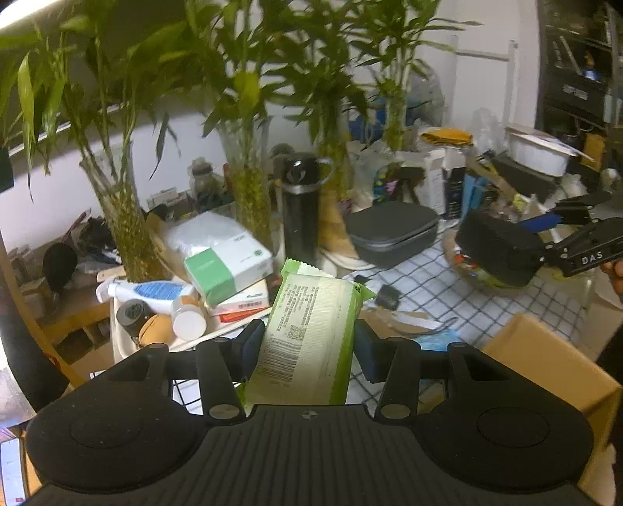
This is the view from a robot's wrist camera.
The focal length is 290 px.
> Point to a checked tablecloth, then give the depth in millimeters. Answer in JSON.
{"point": [432, 288], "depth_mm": 525}
